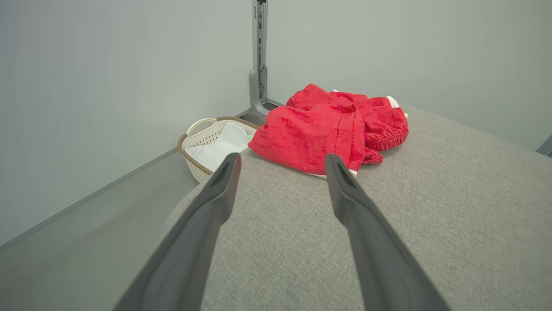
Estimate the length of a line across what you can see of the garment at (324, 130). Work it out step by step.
Physical span: about 19.1 cm
Endpoints: (264, 121), (401, 143)
Apparent span = sqrt((401 - 264)^2 + (143 - 121)^2) = 139 px
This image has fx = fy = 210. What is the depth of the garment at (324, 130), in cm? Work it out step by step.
Distance = focal length * physical span / apparent span = 210 * 19.1 / 139 = 28.9 cm
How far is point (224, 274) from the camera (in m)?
0.185
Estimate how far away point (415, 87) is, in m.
0.642
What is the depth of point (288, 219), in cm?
21.9
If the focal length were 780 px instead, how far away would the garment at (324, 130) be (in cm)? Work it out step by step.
Distance = focal length * physical span / apparent span = 780 * 19.1 / 139 = 107.2 cm
